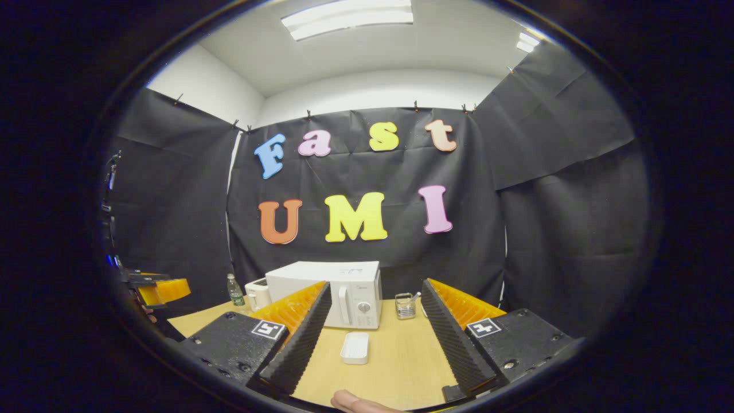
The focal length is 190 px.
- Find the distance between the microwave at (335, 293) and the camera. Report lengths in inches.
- Roughly 22.3 in from the viewpoint.
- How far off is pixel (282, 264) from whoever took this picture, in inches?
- Approximately 40.5 in.
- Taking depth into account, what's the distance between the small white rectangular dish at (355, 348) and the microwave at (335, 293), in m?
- Looks like 0.232 m.
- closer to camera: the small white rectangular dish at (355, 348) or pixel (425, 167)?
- The small white rectangular dish at (355, 348), it seems.
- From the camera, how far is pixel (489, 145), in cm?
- About 97.1 cm from the camera.
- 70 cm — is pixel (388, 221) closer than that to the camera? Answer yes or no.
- no
